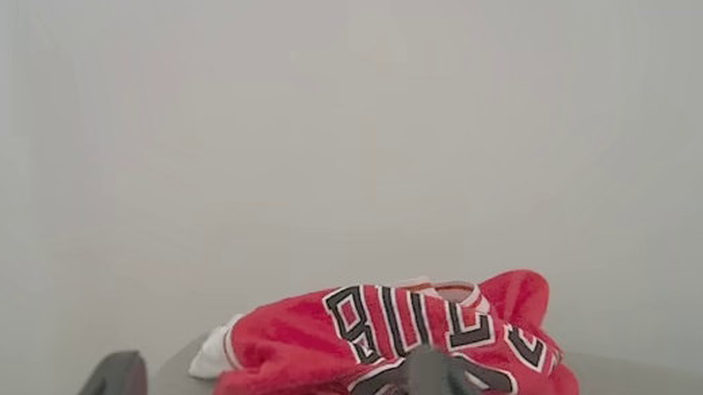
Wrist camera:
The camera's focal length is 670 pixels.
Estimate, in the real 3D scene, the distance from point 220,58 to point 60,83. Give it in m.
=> 0.215
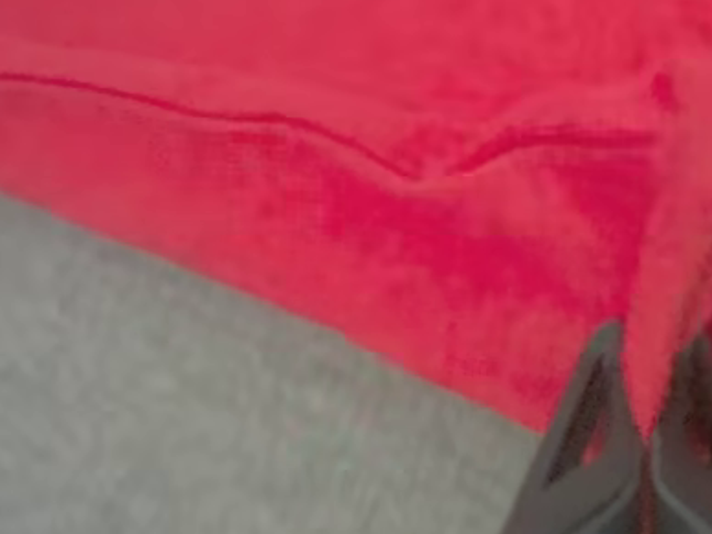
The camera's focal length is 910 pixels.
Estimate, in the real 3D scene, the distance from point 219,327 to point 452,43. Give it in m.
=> 0.057
